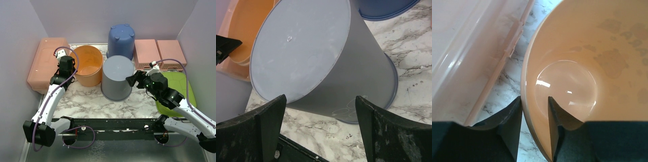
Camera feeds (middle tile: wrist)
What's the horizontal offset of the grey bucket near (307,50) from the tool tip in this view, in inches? 0.6 in to the left, roughly.
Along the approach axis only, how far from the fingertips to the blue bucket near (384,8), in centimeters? It's 32.7 cm.
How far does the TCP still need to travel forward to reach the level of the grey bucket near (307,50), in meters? Still 0.057 m.
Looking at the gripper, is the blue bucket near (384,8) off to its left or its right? It's right for the blue bucket near (384,8).
